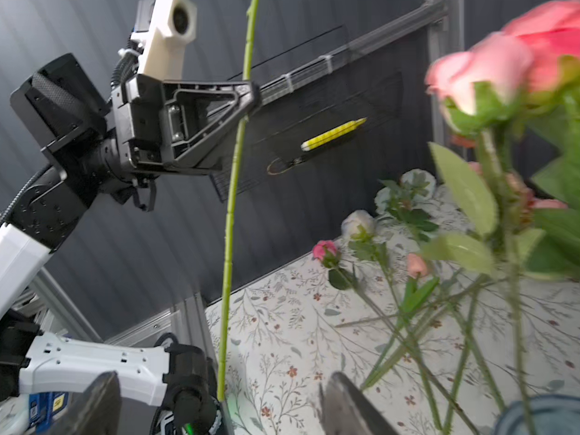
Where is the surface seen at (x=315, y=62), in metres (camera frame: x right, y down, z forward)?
(0.044, -0.295, 0.654)

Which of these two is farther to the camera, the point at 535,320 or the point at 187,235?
the point at 187,235

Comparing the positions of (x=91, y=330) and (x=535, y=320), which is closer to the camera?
(x=535, y=320)

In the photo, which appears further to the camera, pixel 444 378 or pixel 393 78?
pixel 393 78

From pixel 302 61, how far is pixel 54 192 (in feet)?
1.788

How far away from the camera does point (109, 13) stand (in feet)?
1.589

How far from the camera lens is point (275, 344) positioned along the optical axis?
61.7 centimetres

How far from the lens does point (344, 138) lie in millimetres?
598

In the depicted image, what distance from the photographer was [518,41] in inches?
9.58

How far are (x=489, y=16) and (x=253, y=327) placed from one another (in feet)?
2.421

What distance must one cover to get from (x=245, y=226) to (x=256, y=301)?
169mm

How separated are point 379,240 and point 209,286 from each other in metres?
0.427

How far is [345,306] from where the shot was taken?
25.64 inches

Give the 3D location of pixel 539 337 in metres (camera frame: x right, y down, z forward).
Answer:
(0.343, 0.160, 0.538)

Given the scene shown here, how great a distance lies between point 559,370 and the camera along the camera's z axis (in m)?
0.498

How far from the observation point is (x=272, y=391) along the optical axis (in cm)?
54.6

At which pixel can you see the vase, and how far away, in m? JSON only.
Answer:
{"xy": [564, 432], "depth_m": 0.269}

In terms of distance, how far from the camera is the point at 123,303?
71.3 centimetres
